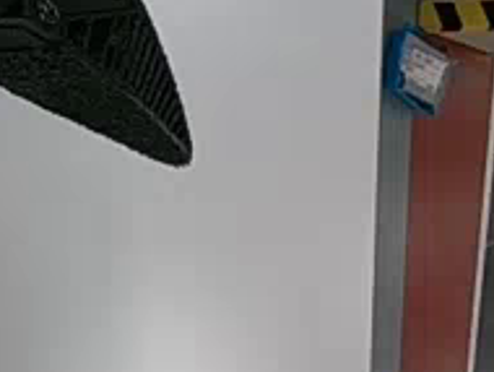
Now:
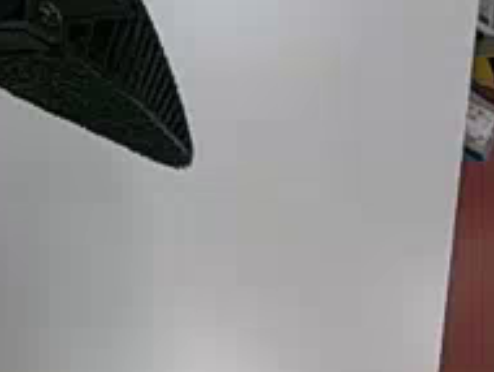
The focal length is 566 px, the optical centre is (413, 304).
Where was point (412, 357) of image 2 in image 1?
[338, 296]
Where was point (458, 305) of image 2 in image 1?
[417, 263]
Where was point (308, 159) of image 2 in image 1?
[189, 73]
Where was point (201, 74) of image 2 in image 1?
out of view
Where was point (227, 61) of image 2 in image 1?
out of view
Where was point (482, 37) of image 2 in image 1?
out of view
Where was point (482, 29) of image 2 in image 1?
out of view
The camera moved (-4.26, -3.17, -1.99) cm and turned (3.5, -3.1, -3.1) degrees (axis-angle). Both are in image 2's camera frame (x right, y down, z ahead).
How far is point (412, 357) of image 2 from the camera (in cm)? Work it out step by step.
Same point in image 1: (338, 296)
Lens distortion: small
Corrected for the turn = (338, 296) rotated by (-3.5, 3.1, 3.1) degrees = (369, 327)
Disparity in x = 369 − 412 = -43 px
Pixels from centre = 369 − 413 = -44 px
Depth = (focal length × move right − pixels from centre × move ahead) ÷ disparity = (566 × (-4.26) − (-44) × (-1.99)) ÷ (-43) = (-2411.16 − 87.56) ÷ (-43) = -2498.72 ÷ (-43) = 58.1 cm
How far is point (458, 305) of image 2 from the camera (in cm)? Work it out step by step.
Same point in image 1: (417, 263)
Lens distortion: small
Corrected for the turn = (417, 263) rotated by (-3.5, 3.1, 3.1) degrees = (449, 299)
Disparity in x = 449 − 458 = -9 px, too small to triangulate
Depth ≈ 255.2 cm
